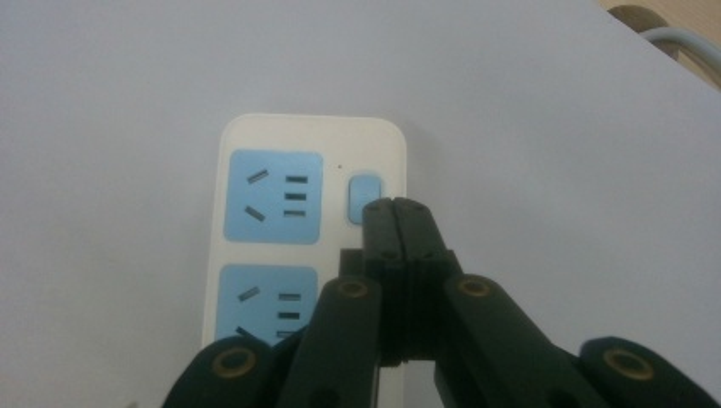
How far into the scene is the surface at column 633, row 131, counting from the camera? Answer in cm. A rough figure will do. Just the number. 18
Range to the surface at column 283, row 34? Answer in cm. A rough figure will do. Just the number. 18
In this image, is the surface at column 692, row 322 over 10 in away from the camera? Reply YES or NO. NO
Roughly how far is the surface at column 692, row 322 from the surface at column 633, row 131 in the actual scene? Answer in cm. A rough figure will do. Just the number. 9
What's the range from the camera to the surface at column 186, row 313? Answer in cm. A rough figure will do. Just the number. 16
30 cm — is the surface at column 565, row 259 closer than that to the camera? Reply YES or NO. YES
